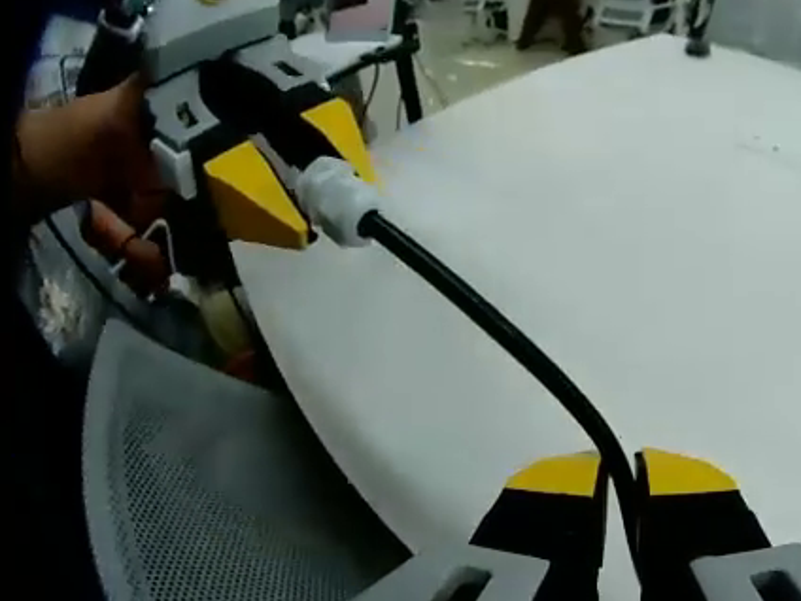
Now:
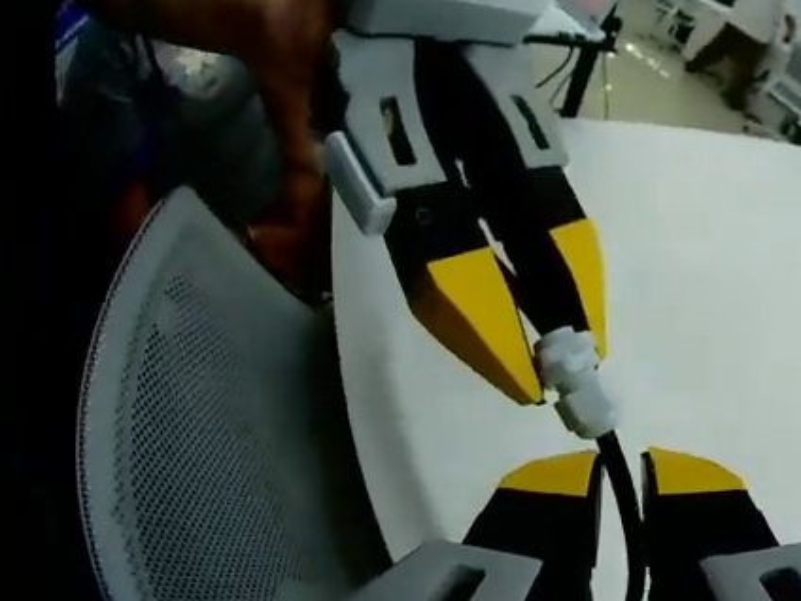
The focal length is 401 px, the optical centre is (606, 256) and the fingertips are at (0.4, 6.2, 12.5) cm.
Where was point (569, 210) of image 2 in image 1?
[317, 98]
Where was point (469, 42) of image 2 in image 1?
[233, 50]
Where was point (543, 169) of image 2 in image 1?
[297, 87]
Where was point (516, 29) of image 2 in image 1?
[263, 24]
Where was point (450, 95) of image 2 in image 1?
[227, 84]
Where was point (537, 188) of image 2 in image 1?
[292, 97]
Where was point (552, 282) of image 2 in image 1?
[305, 143]
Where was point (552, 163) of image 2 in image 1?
[306, 82]
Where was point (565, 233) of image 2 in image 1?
[316, 112]
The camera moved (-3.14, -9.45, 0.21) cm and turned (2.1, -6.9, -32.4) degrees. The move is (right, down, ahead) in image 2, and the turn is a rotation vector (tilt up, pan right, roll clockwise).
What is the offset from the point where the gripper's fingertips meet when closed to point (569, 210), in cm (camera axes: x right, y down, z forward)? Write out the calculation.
Match in image 1: (317, 98)
Lens distortion: too large to triangulate
Depth by eye: about 13.9 cm
Right of the camera = (x - centre x) * depth / focal length = (569 - 606) * 13.9 / 401 = -1.3 cm
Down from the camera = (y - centre y) * depth / focal length = (210 - 256) * 13.9 / 401 = -1.6 cm
From the fingertips = (right, down, depth) - fingertips = (-1.3, -1.6, 13.9) - (0.4, 6.2, 12.5) = (-1.7, -7.8, 1.4) cm
Between the fingers? no
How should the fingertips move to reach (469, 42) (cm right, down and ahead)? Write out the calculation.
Match in image 1: (233, 50)
Lens distortion: too large to triangulate
Depth by eye: about 13.3 cm
Right of the camera: about -5.3 cm
Down from the camera: about -8.3 cm
From the fingertips = (right, down, depth) - fingertips = (-5.3, -8.3, 13.3) - (0.4, 6.2, 12.5) = (-5.7, -14.5, 0.8) cm
Between the fingers? no
